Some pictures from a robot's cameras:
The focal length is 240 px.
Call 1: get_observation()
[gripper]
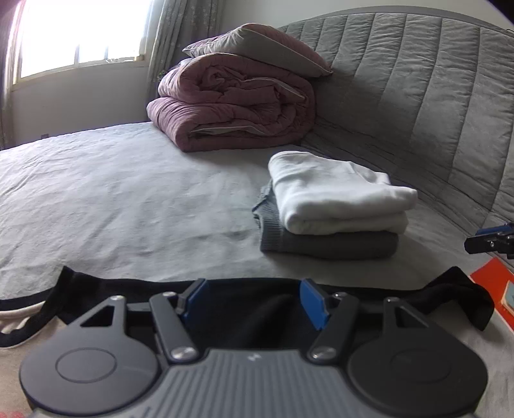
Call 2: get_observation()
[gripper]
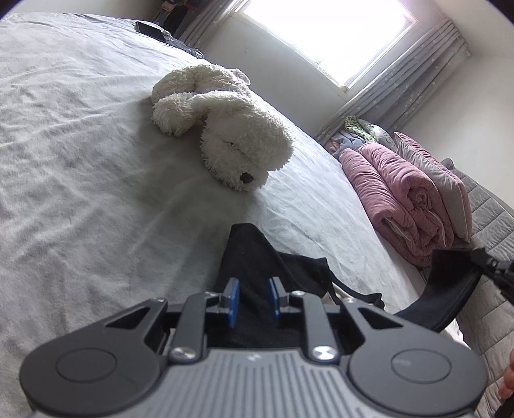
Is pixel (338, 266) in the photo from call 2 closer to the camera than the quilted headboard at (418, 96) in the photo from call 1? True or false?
True.
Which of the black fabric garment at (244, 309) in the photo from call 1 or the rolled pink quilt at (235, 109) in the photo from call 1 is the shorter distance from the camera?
black fabric garment
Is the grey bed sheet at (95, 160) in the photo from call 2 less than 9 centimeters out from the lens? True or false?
False.
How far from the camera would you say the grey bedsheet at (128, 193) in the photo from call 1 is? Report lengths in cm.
38.0
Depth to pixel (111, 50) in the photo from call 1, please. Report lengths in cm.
150.5
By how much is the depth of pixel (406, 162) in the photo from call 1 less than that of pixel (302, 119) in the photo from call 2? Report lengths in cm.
159.1
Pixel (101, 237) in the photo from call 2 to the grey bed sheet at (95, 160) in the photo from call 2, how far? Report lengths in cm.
8.8
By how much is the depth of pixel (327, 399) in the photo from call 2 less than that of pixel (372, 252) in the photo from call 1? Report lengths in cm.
24.4
